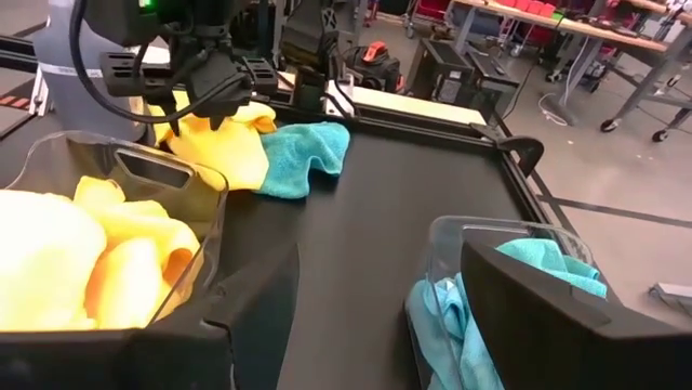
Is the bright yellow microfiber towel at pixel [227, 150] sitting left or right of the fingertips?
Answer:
Left.
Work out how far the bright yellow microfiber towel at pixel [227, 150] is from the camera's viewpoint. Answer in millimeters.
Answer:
Roughly 441mm.
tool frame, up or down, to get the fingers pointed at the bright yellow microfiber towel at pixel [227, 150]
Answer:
Down.
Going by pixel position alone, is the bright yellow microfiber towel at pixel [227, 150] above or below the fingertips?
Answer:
Above.
